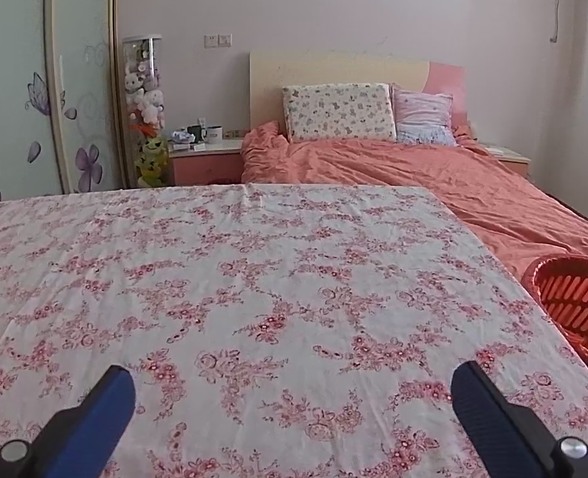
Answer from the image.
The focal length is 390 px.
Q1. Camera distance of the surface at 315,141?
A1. 209.8 centimetres

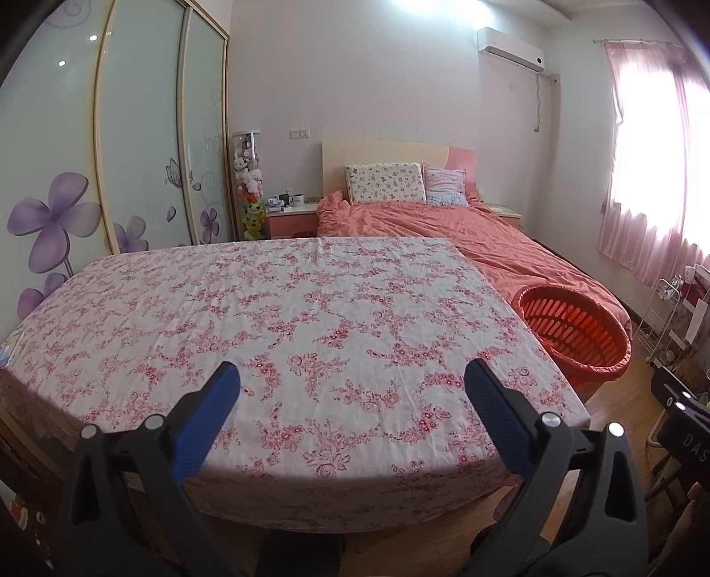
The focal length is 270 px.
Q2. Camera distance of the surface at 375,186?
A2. 211.3 centimetres

